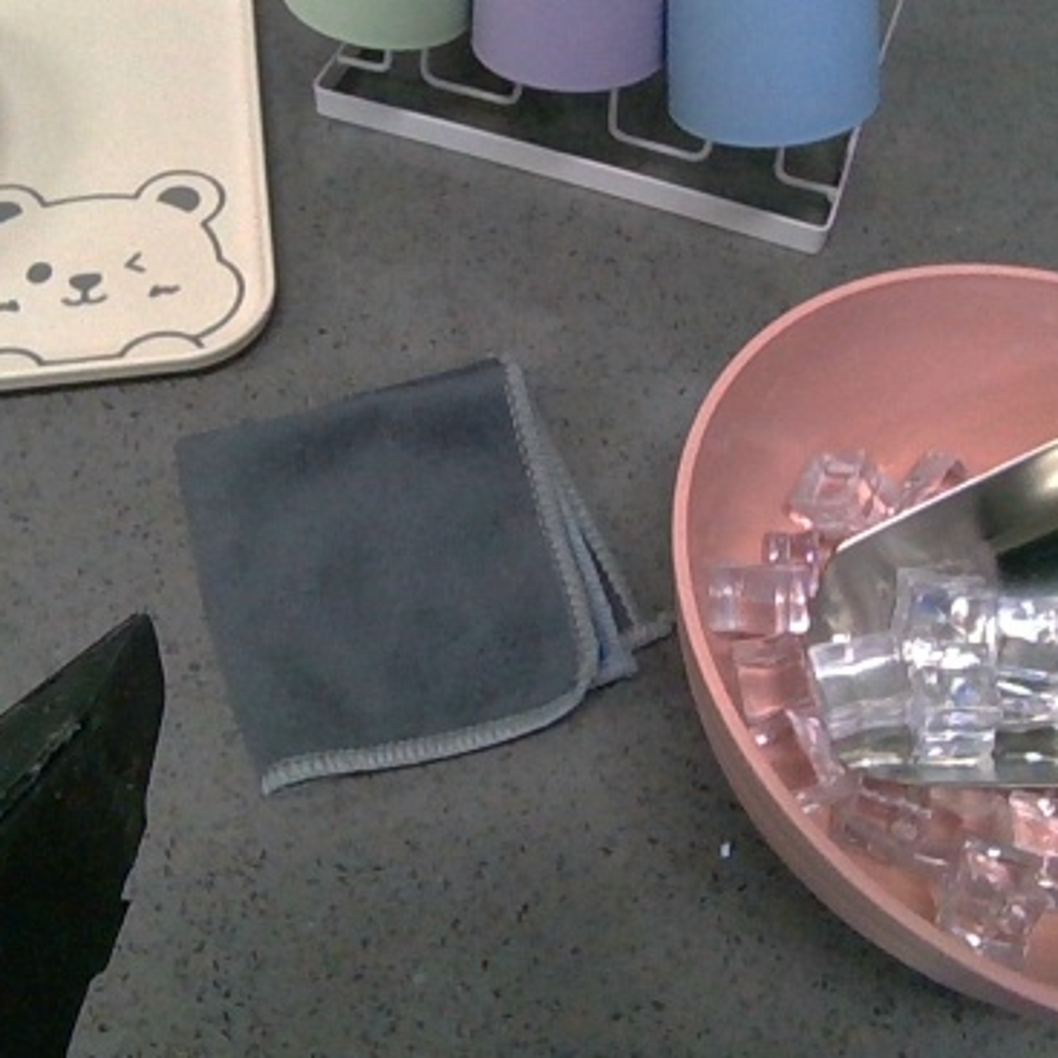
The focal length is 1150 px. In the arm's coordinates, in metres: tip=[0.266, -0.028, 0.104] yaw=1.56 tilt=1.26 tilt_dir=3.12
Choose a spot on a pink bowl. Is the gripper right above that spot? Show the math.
Pink bowl: pixel (981, 364)
Where the gripper would land: below the image
Gap right in the image ≈ 0.137 m
Gap up in the image ≈ 0.188 m
Image right, in the arm's axes = (cos(yaw), sin(yaw)) = (cos(1.56), sin(1.56)) = (0.011, 1.000)
Image up, in the arm's axes = (-sin(yaw), cos(yaw)) = (-1.000, 0.011)
Move = gap right · image right + gap up · image up = 0.137 · (0.011, 1.000) + 0.188 · (-1.000, 0.011) = (-0.186, 0.139) m
Target = tip + move = (0.266, -0.028) + (-0.186, 0.139) = (0.080, 0.111) m
Distance to move = √((-0.186)² + 0.139²) = 0.232 m
Lined up (within 0.02 m)? 0.232 ≥ 0.02, so no
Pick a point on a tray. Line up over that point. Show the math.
Tray: pixel (96, 171)
Where the gripper would land: below the image
Gap right in the image ≈ -0.177 m
Gap up in the image ≈ 0.331 m
Image right, in the arm's axes = (cos(yaw), sin(yaw)) = (cos(1.56), sin(1.56)) = (0.011, 1.000)
Image up, in the arm's axes = (-sin(yaw), cos(yaw)) = (-1.000, 0.011)
Move = gap right · image right + gap up · image up = -0.177 · (0.011, 1.000) + 0.331 · (-1.000, 0.011) = (-0.333, -0.173) m
Target = tip + move = (0.266, -0.028) + (-0.333, -0.173) = (-0.067, -0.201) m
Distance to move = √((-0.333)² + (-0.173)²) = 0.375 m
Lined up already (within 0.02 m)? 0.375 ≥ 0.02, so no
